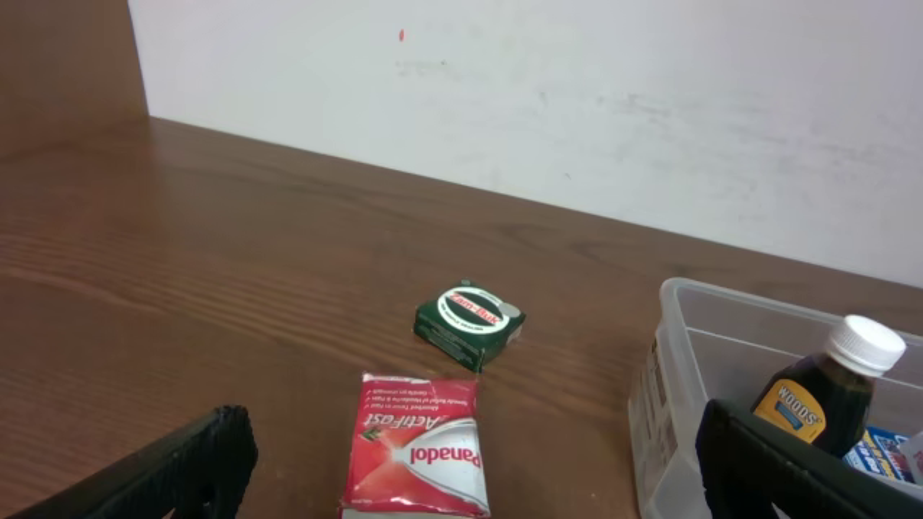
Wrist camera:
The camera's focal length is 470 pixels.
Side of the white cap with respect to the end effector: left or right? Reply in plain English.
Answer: Right, no doubt.
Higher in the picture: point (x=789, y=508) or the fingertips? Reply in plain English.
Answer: In the picture, the fingertips appear higher than point (x=789, y=508).
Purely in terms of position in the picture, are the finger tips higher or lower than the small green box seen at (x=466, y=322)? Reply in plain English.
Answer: The finger tips are lower in the picture.
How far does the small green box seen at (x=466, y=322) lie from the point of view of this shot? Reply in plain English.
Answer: Roughly 34.4 centimetres from the viewpoint.
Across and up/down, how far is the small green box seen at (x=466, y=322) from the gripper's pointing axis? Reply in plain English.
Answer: Move 0.1 centimetres right and 11.9 centimetres down.
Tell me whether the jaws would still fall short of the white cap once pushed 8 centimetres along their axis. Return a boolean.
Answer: true
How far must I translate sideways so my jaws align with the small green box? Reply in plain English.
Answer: From here, 0.1 centimetres right.
